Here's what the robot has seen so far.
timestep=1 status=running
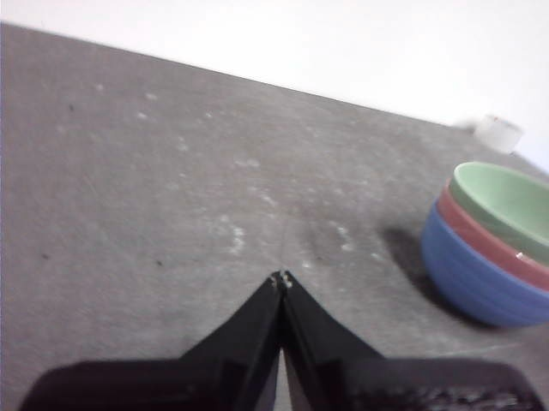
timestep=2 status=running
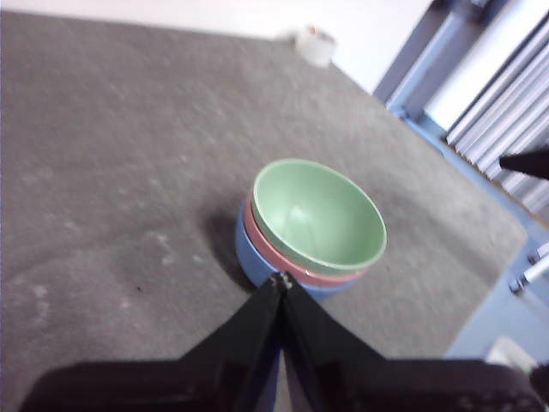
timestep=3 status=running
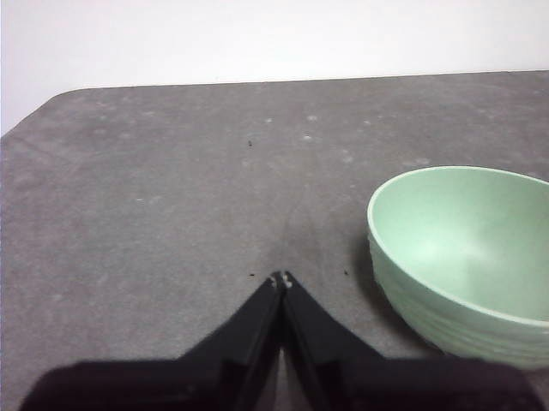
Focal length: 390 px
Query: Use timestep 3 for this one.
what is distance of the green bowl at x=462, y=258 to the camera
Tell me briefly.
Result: About 305mm from the camera.
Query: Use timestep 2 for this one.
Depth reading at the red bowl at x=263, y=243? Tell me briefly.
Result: About 359mm.
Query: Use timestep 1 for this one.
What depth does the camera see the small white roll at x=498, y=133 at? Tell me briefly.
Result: 1021mm or so.
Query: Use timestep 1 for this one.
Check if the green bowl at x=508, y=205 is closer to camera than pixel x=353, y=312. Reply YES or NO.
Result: NO
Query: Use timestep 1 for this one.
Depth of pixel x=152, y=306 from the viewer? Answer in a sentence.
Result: Its depth is about 265mm.
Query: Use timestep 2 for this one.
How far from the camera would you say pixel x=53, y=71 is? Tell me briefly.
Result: Estimated at 562mm.
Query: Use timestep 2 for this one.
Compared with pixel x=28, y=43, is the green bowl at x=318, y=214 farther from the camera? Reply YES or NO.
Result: NO
